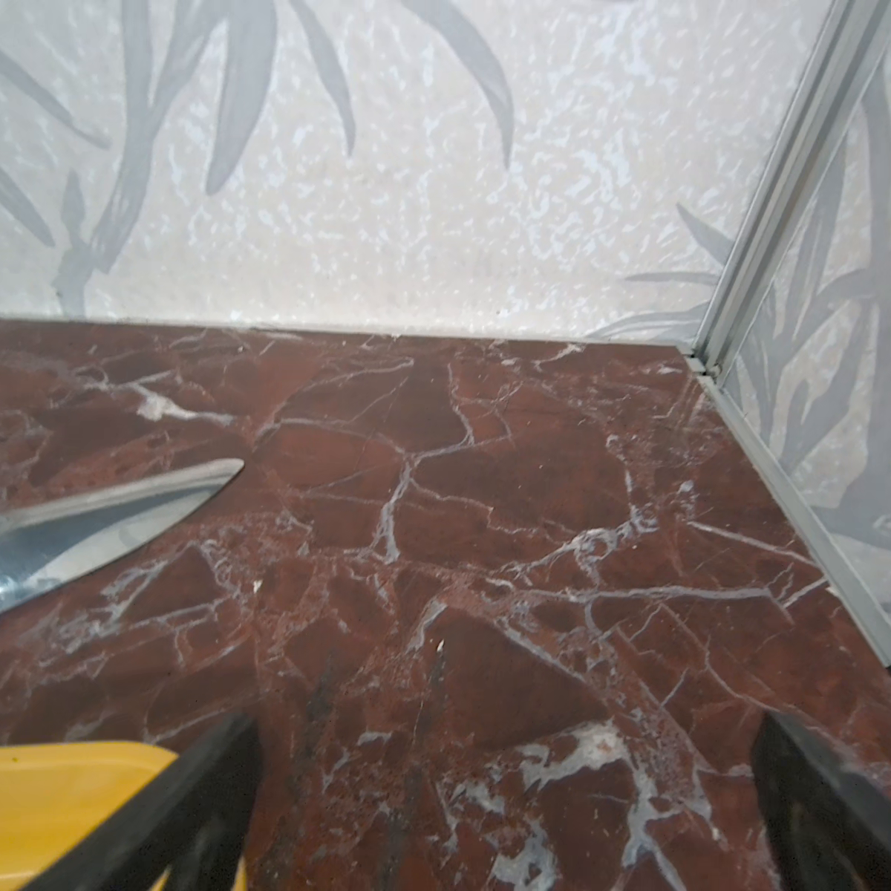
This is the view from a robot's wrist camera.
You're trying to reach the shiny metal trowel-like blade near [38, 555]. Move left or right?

Left.

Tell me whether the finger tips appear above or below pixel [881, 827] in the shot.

Above.

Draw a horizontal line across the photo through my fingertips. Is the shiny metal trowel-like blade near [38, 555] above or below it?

Above.

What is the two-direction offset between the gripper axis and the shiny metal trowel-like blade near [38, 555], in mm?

226 millimetres left; 68 millimetres down.

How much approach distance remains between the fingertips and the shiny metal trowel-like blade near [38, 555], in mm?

Roughly 140 millimetres.

